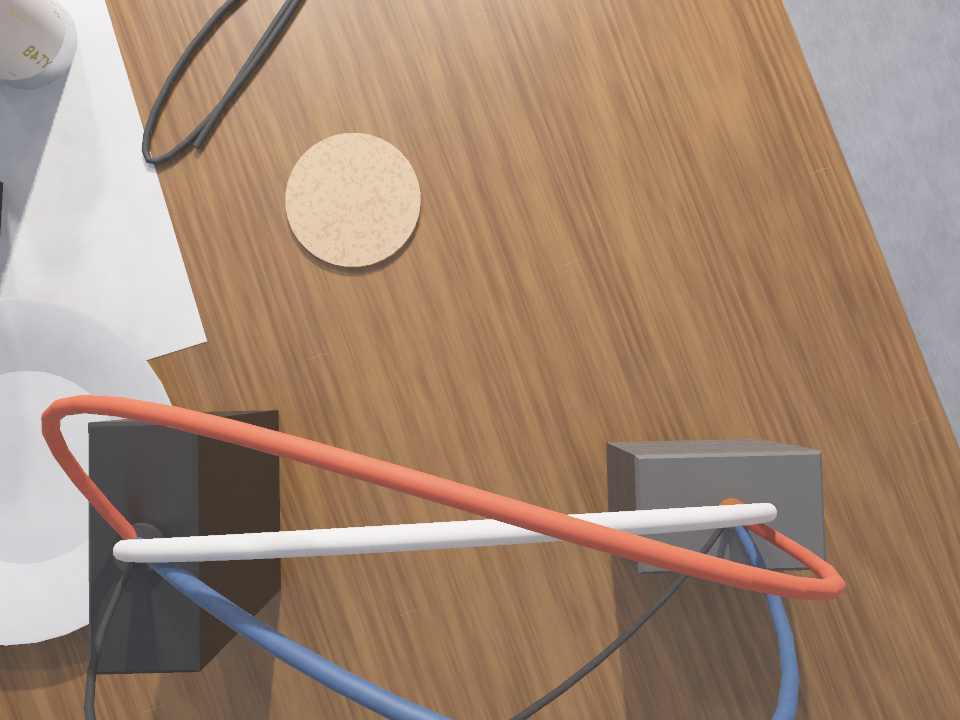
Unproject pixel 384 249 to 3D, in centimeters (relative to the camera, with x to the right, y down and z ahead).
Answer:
(-6.5, -7.6, 47.7)

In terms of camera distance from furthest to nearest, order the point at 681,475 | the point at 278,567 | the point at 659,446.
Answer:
1. the point at 278,567
2. the point at 659,446
3. the point at 681,475

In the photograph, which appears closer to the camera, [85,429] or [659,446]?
[659,446]

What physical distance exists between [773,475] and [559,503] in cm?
14.4

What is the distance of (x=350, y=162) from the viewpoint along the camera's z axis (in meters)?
0.479

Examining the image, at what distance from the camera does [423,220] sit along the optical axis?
482 mm

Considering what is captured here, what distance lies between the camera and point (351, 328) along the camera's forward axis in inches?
18.86

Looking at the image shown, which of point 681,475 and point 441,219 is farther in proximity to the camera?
point 441,219

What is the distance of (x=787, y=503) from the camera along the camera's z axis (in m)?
0.385

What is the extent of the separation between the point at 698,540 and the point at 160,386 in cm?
34.8

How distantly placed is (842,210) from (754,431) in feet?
0.542

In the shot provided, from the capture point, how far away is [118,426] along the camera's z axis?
0.336m

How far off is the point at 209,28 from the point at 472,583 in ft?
1.386

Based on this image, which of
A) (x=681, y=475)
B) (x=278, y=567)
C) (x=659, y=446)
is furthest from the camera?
(x=278, y=567)

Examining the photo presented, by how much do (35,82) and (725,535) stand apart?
21.00 inches

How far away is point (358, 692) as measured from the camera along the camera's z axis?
0.189 meters

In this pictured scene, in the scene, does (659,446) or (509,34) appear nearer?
(659,446)

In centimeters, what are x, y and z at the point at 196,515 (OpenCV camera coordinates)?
(-13.7, 7.5, 33.6)

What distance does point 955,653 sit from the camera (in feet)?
1.545

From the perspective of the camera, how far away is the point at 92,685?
275 millimetres

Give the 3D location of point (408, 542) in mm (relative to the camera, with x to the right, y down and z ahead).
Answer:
(-23, 58, 220)

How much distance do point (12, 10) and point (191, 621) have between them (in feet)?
1.239

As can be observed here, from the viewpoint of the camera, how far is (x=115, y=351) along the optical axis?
461 millimetres
